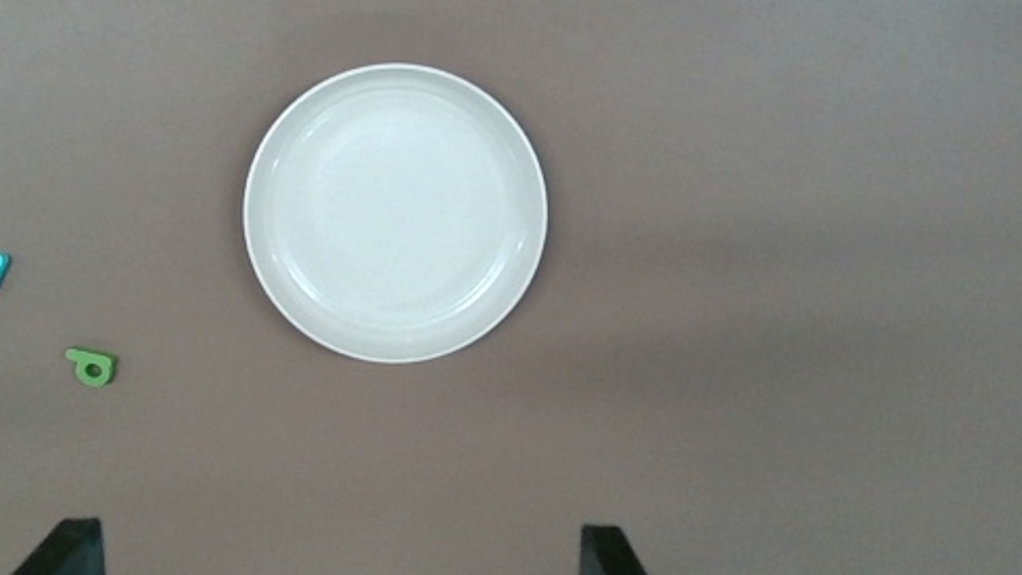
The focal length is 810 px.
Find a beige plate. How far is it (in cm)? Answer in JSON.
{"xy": [393, 214], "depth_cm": 54.9}
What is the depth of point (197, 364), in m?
0.573
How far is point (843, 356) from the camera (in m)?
0.574
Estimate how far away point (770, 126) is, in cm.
54.3
